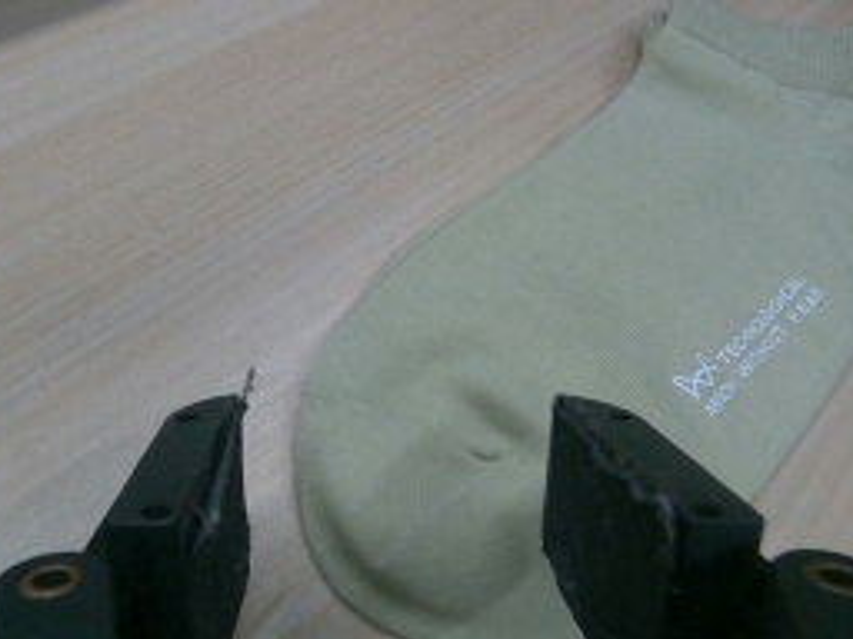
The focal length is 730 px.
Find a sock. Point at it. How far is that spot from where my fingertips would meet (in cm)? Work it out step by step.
Where the fingertips would meet: at (401, 447), depth ≈ 11.4 cm
Sock: at (664, 281), depth ≈ 15.7 cm
Forward = object depth - fingertip depth = 15.7 - 11.4 = 4.3 cm
Right of the fingertips ≈ 6.1 cm
Down from the fingertips ≈ -3.3 cm
Total distance = √(forward² + right² + down²) = √(4.3² + 6.1² + (-3.3)²) = 8.2 cm
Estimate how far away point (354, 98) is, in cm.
17.0
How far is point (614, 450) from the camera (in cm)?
8.2
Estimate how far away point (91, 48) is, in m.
0.167
